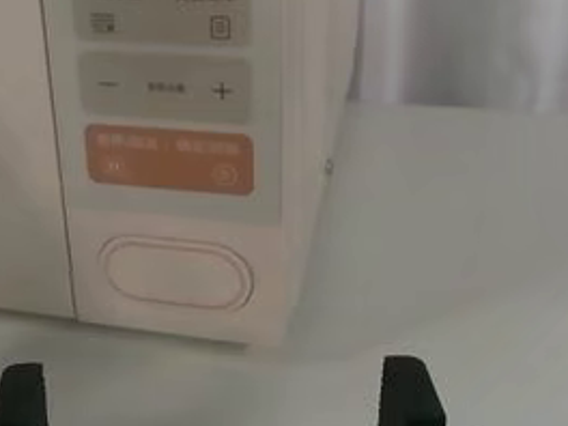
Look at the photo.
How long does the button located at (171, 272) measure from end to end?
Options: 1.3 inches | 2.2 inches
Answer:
2.2 inches
